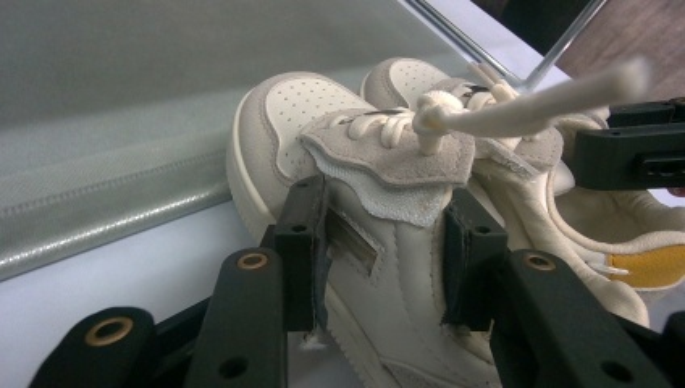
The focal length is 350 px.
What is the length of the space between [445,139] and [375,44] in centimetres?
23.4

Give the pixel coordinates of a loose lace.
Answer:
[551,97]

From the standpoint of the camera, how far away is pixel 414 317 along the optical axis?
85mm

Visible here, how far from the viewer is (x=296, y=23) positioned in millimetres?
283

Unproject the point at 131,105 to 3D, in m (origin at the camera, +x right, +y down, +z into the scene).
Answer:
(-0.113, -0.047, 0.186)

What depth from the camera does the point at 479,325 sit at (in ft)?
0.26

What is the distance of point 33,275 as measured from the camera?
129 millimetres

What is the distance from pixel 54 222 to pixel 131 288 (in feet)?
0.14

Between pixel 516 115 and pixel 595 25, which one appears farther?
pixel 595 25

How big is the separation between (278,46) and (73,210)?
0.17m

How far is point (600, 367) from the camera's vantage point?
0.152 ft

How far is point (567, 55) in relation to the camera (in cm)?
110.9

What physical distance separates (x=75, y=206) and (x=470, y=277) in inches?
6.15

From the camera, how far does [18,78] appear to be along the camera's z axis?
0.579ft

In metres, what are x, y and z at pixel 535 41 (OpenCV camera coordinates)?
(0.656, -0.521, 1.184)

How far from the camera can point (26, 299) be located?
0.409ft

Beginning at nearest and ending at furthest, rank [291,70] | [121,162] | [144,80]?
[121,162] → [144,80] → [291,70]

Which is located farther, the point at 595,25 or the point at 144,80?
the point at 595,25
